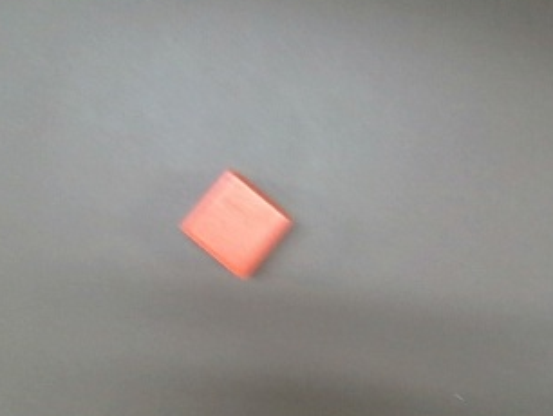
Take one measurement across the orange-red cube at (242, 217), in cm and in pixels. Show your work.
True span ≈ 5.0 cm
Edges: (211, 256), (262, 194)
Apparent span = √((262 - 211)² + (256 - 194)²) = 80 px
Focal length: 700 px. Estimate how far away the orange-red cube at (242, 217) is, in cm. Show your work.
Depth = focal length · true span / apparent span = 700 · 5.0 / 80 = 43.8 cm
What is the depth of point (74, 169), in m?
0.485
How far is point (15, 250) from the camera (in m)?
0.484
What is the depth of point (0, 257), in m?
0.484
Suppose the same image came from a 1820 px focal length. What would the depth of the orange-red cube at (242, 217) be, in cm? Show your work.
Depth = focal length · true span / apparent span = 1820 · 5.0 / 80 = 113.8 cm
